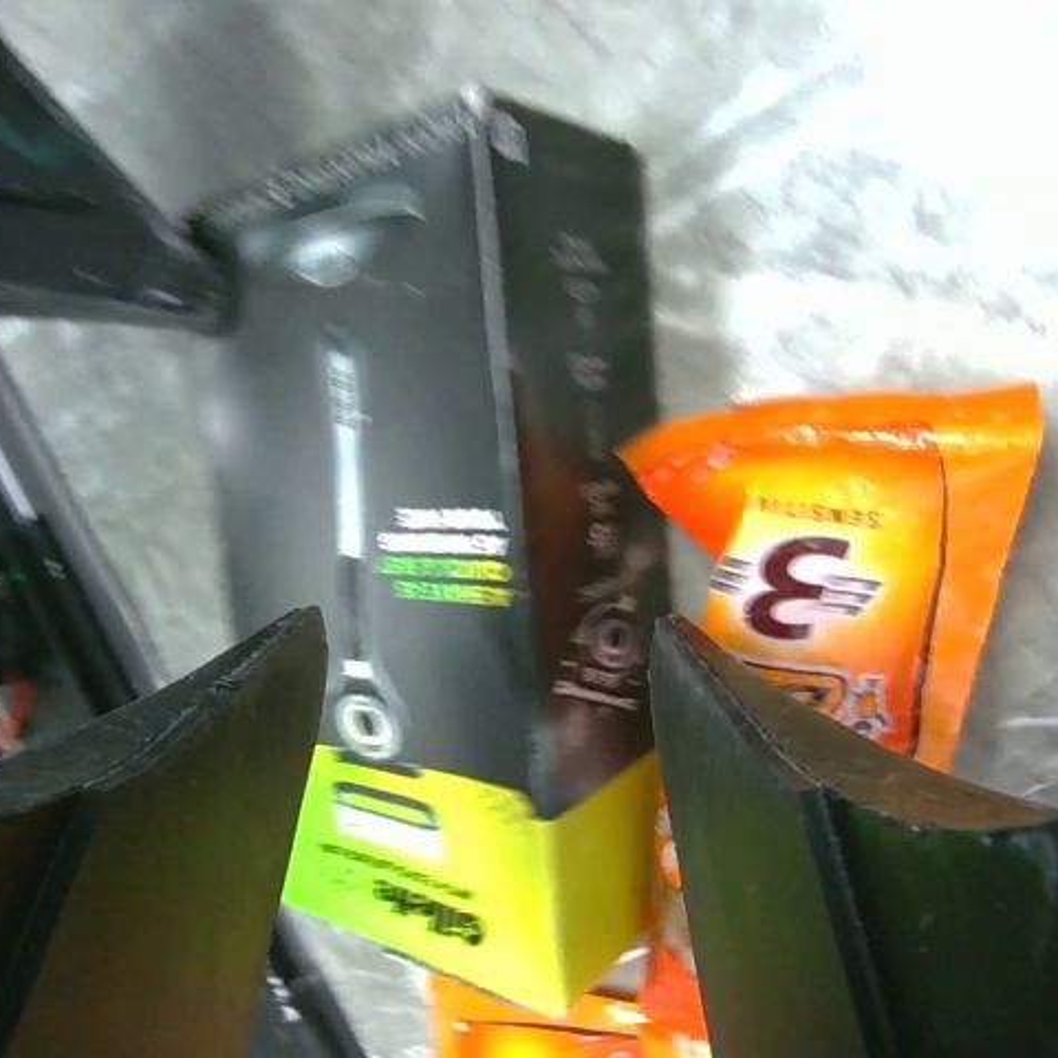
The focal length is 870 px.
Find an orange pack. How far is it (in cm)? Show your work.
Position in the image: (856, 516)
Opposite edges: (638, 478), (999, 580)
Size in the image = sqrt((999 - 638)**2 + (580 - 478)**2) = 375 px
Physical size ~ 6.7 cm
Distance = focal length * physical size / size in the image = 870 * 6.7 / 375 = 15.5 cm
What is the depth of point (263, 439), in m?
0.21
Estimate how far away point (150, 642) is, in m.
0.34
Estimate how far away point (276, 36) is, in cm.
25.5
